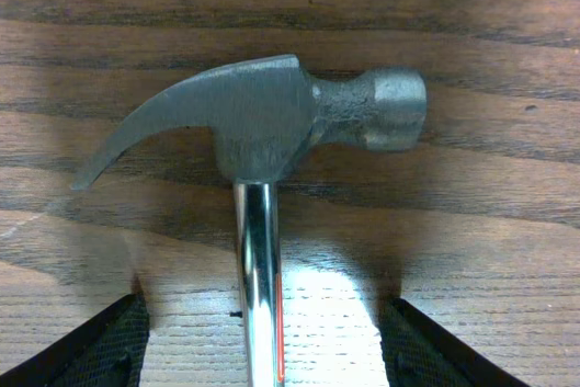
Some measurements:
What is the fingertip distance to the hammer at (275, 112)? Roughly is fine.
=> The hammer at (275, 112) is 0.06 metres away.
